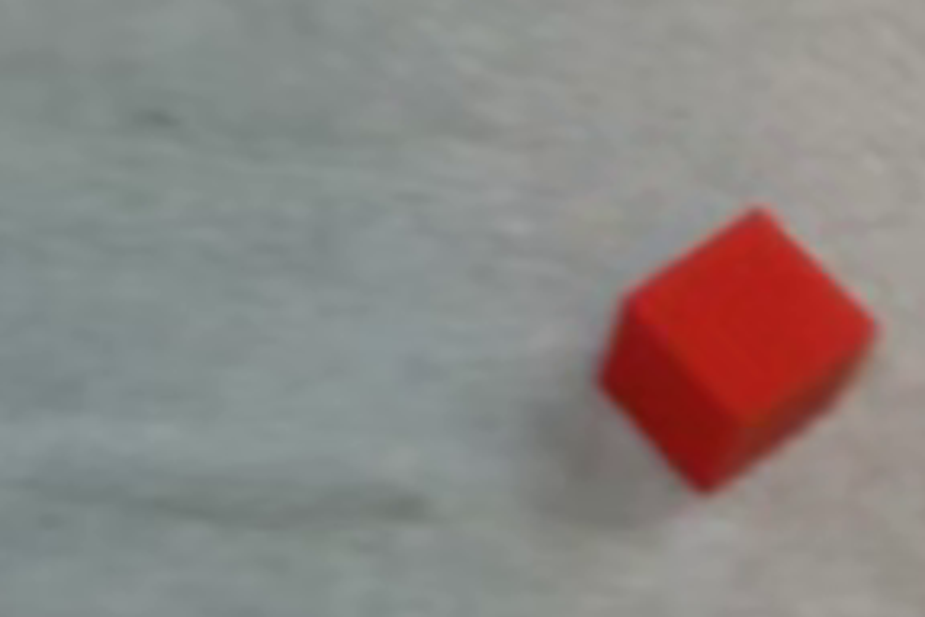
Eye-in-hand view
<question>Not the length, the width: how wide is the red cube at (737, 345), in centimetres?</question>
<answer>Approximately 5.2 centimetres.</answer>
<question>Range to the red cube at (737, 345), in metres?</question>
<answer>That's 0.424 metres.</answer>
